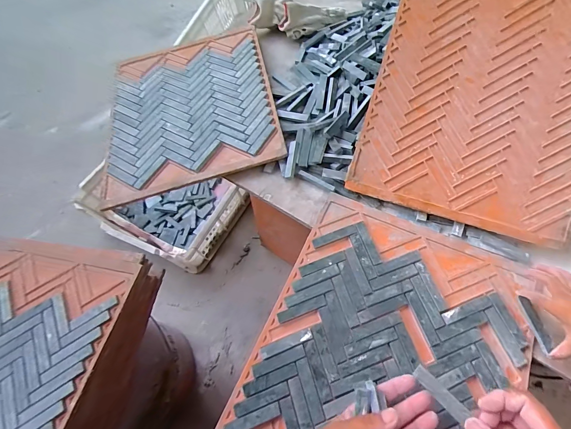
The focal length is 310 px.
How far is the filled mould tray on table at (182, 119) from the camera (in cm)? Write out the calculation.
Endpoints: (104, 168), (278, 119)
Actual span ~ 34.3 cm
Span in pixels = sqrt((278 - 104)**2 + (168 - 119)**2) = 181 px
Distance = focal length * actual span / span in pixels = 310 * 34.3 / 181 = 58.7 cm
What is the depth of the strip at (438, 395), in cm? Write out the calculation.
Endpoints: (415, 368), (466, 420)
Actual span ~ 6.8 cm
Span in pixels = sqrt((466 - 415)**2 + (420 - 368)**2) = 73 px
Distance = focal length * actual span / span in pixels = 310 * 6.8 / 73 = 28.9 cm
